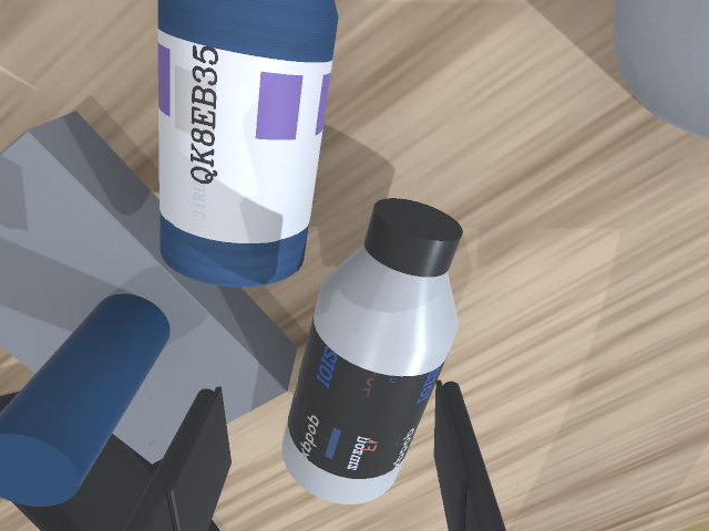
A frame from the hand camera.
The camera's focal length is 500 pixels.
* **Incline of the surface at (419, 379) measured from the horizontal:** 32°
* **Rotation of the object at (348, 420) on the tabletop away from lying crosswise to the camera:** 76°
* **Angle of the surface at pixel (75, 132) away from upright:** 0°
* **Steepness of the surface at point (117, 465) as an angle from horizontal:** 0°
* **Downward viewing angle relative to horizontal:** 61°
